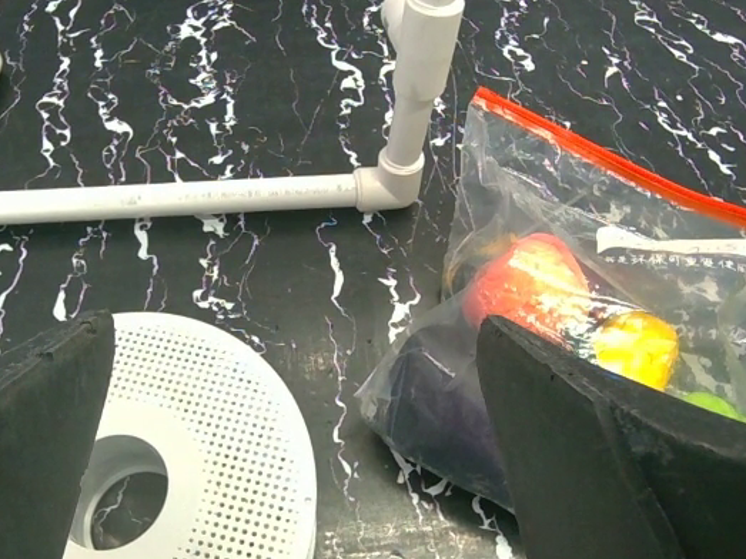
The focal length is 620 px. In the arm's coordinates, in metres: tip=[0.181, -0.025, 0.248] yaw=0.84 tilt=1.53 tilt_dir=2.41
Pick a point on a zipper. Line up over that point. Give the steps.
Zipper: pixel (711, 206)
Going straight down, the gripper lands at: (299, 516)
Error right in the picture ≈ 0.249 m
Error up in the picture ≈ 0.171 m
Picture right, in the arm's axes = (cos(yaw), sin(yaw)) = (cos(0.84), sin(0.84)) = (0.667, 0.745)
Picture up, in the arm's axes = (-sin(yaw), cos(yaw)) = (-0.745, 0.667)
Move = error right × picture right + error up × picture up = 0.249 × (0.667, 0.745) + 0.171 × (-0.745, 0.667) = (0.039, 0.300) m
Goal = tip + move = (0.181, -0.025) + (0.039, 0.300) = (0.220, 0.275) m
Distance to move = √(0.039² + 0.300²) = 0.303 m
Lined up to begin with (within 0.02 m)? 0.303 ≥ 0.02, so no
